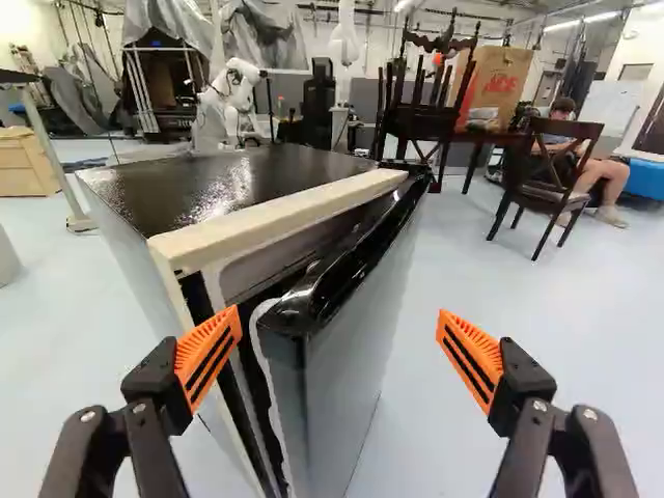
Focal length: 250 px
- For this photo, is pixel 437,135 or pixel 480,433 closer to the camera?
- Pixel 480,433
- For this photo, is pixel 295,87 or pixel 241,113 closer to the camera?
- Pixel 241,113
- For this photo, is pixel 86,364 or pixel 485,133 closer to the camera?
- Pixel 86,364
